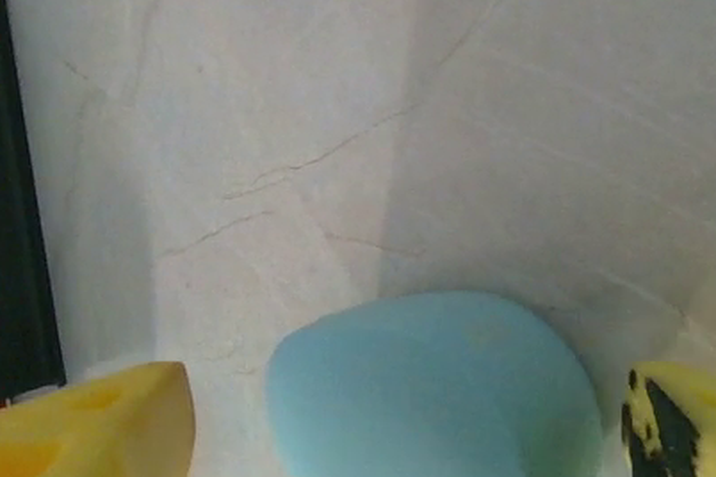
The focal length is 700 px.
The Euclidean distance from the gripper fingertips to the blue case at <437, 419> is 6 mm.
